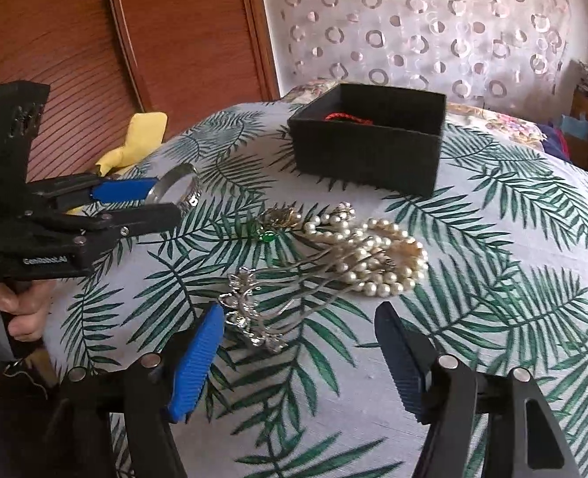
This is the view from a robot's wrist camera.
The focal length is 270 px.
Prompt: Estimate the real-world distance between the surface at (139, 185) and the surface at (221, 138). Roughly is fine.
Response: 20 cm

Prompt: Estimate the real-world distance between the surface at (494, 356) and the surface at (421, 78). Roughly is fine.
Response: 212 cm

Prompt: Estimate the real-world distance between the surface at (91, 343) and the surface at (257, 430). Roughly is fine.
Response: 14 cm

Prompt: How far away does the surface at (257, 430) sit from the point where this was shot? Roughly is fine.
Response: 11 cm

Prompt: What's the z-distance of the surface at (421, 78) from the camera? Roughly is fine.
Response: 160 cm

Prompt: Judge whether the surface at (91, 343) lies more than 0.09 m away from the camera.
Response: Yes

